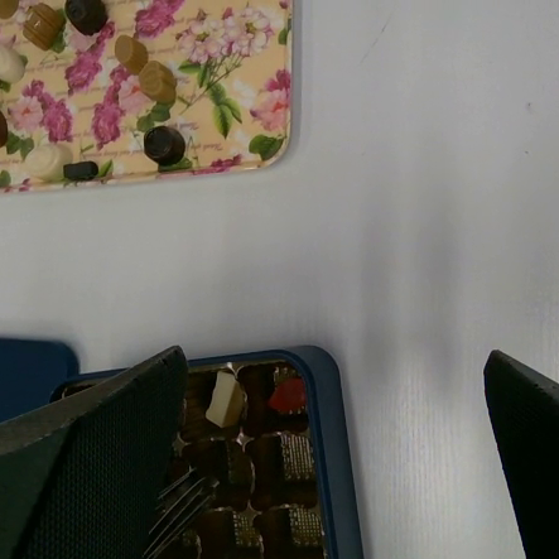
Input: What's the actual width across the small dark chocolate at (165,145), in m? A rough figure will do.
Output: 0.03 meters
